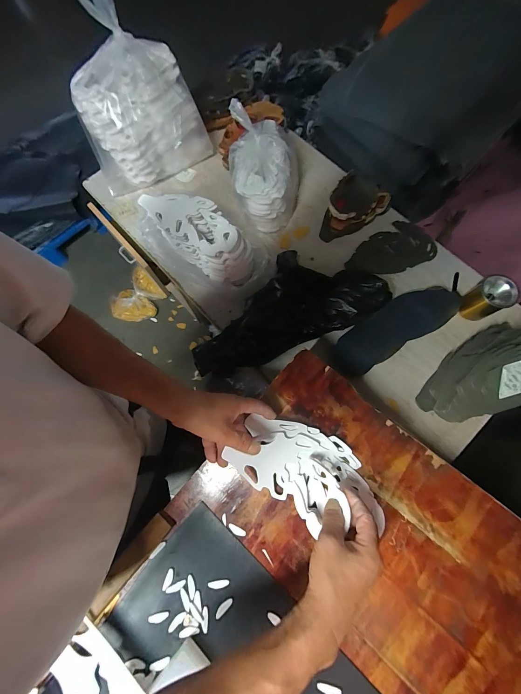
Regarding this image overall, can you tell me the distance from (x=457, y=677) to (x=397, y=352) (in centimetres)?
52.2

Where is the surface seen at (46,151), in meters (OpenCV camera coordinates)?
(-1.154, -1.059, 1.526)

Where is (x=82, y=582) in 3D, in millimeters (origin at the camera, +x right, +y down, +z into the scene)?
(-185, 245, 293)

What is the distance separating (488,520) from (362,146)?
125.8 centimetres

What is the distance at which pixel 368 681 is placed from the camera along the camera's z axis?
0.399 meters

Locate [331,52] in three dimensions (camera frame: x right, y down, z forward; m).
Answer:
(0.351, -1.465, 1.406)

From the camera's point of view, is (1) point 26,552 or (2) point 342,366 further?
(2) point 342,366

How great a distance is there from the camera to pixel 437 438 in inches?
24.38

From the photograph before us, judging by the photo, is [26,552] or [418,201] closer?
[26,552]

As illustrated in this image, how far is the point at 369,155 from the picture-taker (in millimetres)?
1105

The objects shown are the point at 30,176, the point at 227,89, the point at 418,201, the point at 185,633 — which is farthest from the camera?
the point at 30,176

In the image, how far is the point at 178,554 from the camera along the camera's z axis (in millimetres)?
446

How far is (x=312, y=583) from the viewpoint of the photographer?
0.315 meters

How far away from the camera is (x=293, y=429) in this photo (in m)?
0.475

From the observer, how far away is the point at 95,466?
0.328 m

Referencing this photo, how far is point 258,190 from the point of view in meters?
0.649

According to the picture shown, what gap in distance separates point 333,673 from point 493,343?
0.606 meters

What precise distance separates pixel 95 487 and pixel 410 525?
463 mm

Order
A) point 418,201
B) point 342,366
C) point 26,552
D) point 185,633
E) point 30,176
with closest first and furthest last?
point 26,552, point 185,633, point 342,366, point 418,201, point 30,176

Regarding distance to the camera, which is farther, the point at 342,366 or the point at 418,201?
the point at 418,201

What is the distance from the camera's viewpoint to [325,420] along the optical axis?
0.495 m

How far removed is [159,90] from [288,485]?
2.777ft

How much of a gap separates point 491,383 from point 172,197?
717 mm
